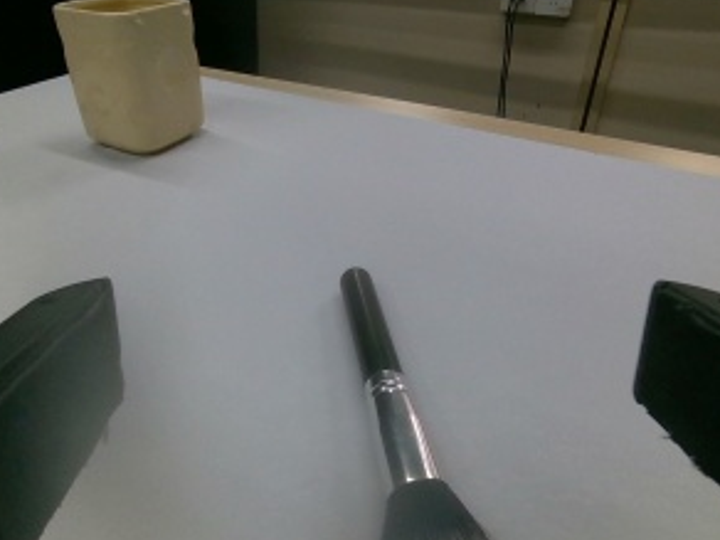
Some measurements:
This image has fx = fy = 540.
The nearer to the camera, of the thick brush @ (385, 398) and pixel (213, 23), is the thick brush @ (385, 398).
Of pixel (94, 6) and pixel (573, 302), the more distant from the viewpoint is pixel (94, 6).
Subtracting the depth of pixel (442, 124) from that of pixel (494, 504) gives -30.1 centimeters.
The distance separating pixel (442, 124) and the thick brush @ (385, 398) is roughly 34.2 centimeters.
